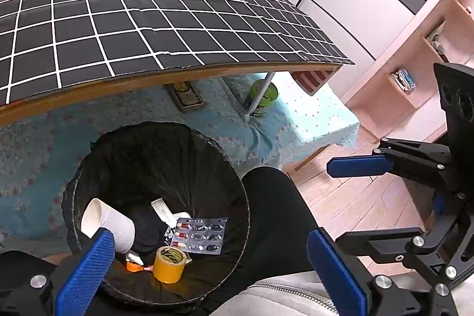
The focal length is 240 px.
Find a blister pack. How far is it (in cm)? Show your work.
Location: (200, 235)
Opposite edges: (196, 253), (200, 218)
Span in the image = √((200 − 196)² + (253 − 218)²) = 35 px
Physical span ≈ 5.6 cm
Depth = focal length × physical span ÷ span in the image = 240 × 5.6 ÷ 35 = 38.4 cm
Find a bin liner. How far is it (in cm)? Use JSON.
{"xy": [162, 162], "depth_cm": 35.9}
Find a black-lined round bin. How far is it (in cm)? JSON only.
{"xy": [111, 162], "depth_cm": 31.0}
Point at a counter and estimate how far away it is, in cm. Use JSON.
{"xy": [87, 12], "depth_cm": 22.7}
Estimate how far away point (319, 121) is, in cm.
77.7
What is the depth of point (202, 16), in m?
0.303
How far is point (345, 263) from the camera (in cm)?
7.9
